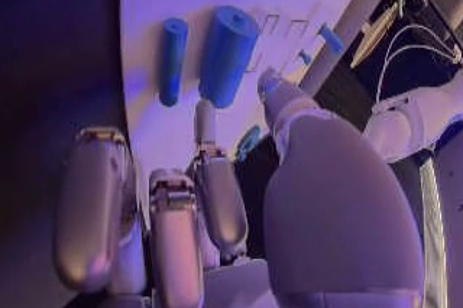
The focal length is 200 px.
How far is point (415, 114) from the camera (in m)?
0.33
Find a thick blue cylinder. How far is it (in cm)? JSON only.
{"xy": [227, 54], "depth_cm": 12.5}
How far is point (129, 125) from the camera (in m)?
0.13
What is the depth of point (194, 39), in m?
0.13
